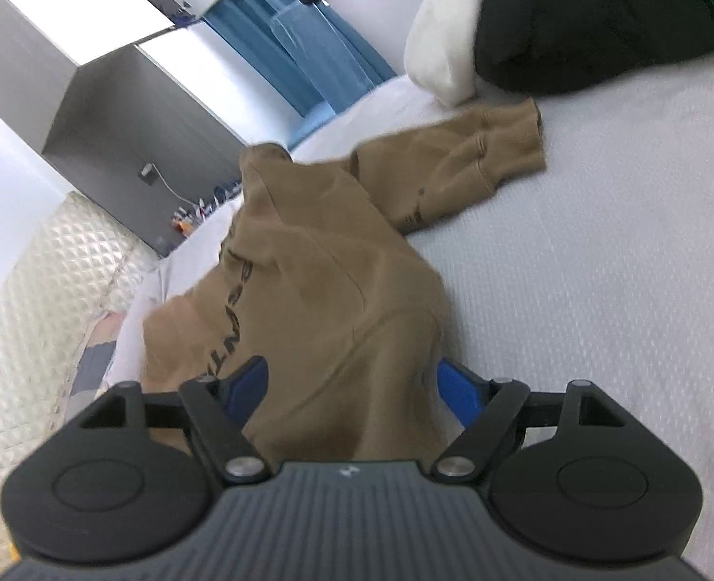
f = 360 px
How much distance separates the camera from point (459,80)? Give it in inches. 13.7
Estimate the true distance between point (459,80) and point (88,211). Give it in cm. 144.3
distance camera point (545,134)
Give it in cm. 28.6
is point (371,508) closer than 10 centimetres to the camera Yep
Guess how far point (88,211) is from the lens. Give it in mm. 1138
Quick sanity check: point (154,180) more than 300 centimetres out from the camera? Nope
